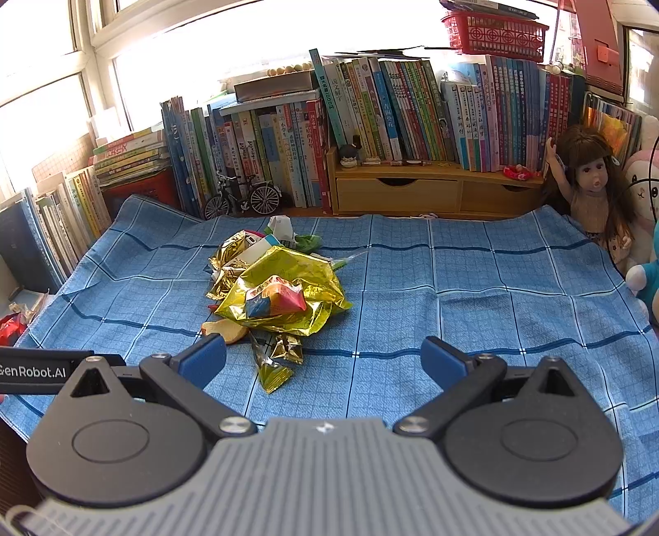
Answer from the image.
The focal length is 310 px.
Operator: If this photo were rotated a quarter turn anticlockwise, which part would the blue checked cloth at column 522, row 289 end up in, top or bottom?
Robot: top
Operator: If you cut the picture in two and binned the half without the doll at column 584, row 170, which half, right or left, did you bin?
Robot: left
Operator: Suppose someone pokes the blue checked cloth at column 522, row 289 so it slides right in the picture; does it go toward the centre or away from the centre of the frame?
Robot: away from the centre
